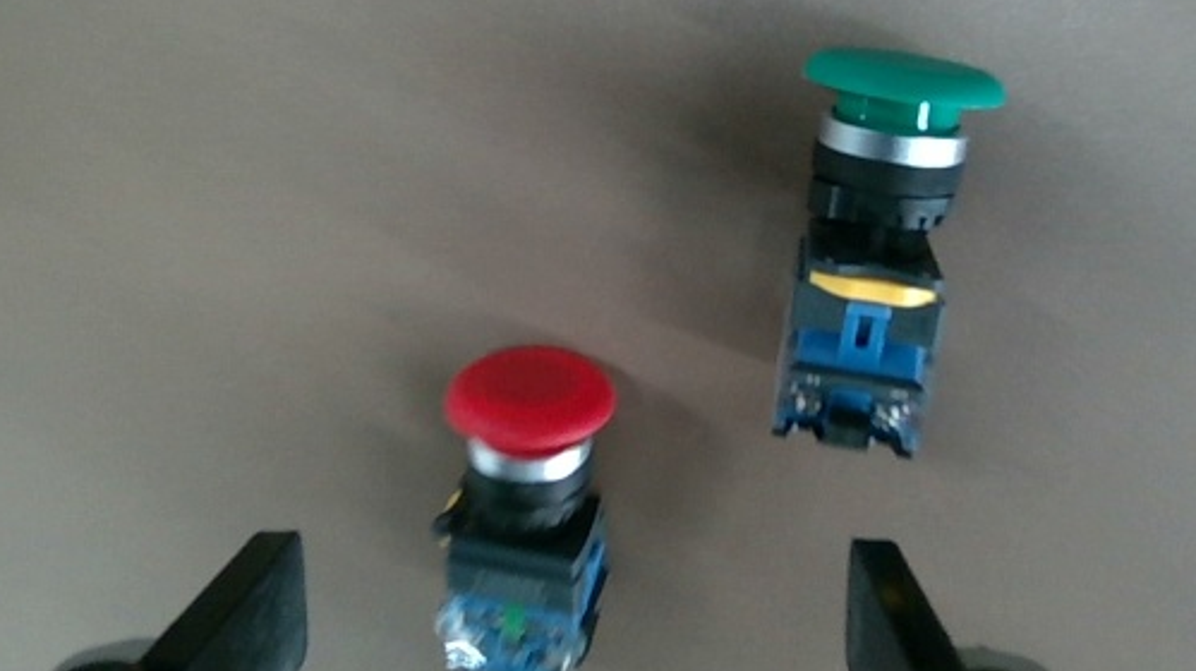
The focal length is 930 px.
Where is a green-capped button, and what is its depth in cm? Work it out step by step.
Location: (892, 221)
Edges: (852, 449), (908, 53)
Span in the image = √((908 - 852)² + (449 - 53)²) = 400 px
Real span ≈ 7.9 cm
Distance from the camera = focal length · real span / span in the image = 930 · 7.9 / 400 = 18.4 cm
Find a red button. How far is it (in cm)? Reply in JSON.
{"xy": [526, 490], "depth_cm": 20.9}
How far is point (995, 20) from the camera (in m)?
0.20
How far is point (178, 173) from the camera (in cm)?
23.8
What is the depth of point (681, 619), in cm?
24.8
